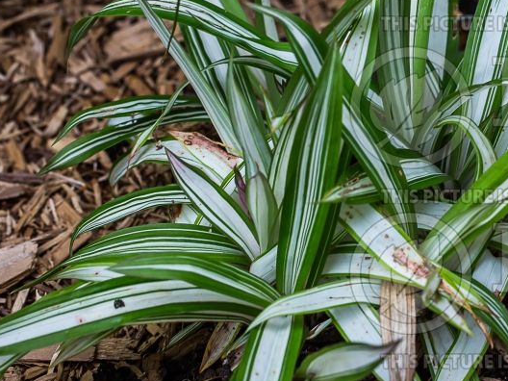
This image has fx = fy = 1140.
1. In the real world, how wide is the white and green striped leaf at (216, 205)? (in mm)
about 15mm
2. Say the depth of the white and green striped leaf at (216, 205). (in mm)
about 540mm
